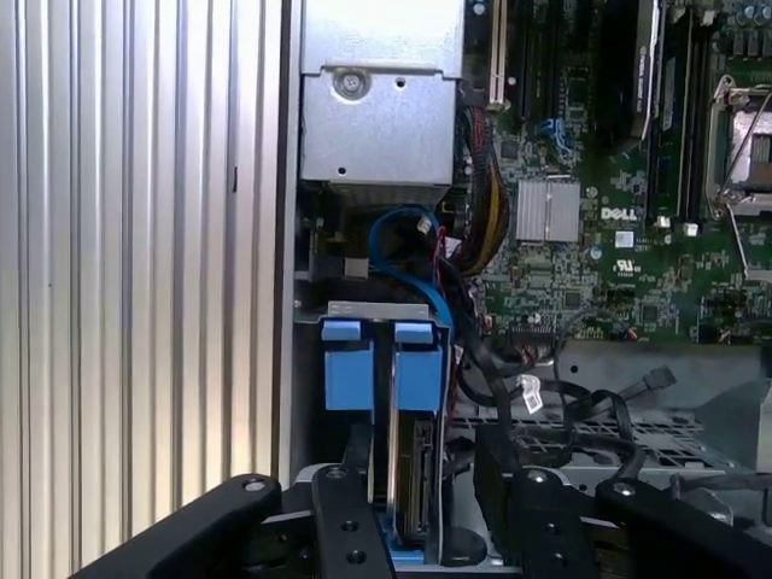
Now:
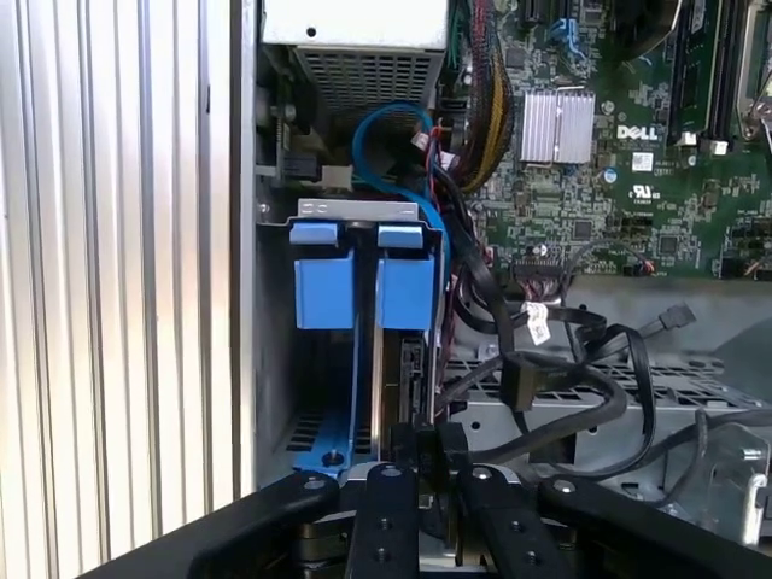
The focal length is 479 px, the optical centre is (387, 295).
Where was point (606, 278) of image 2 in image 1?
[594, 342]
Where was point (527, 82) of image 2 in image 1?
[520, 170]
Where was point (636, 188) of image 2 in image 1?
[619, 263]
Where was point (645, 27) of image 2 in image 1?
[620, 137]
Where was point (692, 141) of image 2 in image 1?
[667, 224]
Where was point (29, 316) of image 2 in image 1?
[66, 375]
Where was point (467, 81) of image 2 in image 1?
[467, 171]
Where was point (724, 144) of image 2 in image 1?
[695, 226]
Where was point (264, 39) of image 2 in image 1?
[304, 176]
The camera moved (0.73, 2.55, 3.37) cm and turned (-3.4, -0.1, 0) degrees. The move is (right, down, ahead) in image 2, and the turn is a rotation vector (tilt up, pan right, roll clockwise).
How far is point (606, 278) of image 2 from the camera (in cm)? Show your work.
In image 1: (594, 342)
Lens distortion: small
Without the rotation = (594, 342) rotated by (3.4, 0.1, 0) degrees = (594, 313)
Parallax in y = 313 - 278 = 35 px
Pixels from centre = 313 - 295 = 18 px
Depth = (focal length * move down - pixels from centre * move ahead) / parallax = (479 * 2.55 - 18 * 3.37) / 35 = (1221.45 - 60.66) / 35 = 1160.79 / 35 = 33.2 cm
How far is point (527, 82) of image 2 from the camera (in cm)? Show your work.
In image 1: (520, 170)
Lens distortion: small
Without the rotation = (520, 170) rotated by (3.4, 0.1, 0) degrees = (523, 139)
Parallax in y = 139 - 82 = 57 px
Pixels from centre = 139 - 295 = -156 px
Depth = (focal length * move down - pixels from centre * move ahead) / parallax = (479 * 2.55 - (-156) * 3.37) / 57 = (1221.45 - (-525.72)) / 57 = 1747.17 / 57 = 30.7 cm
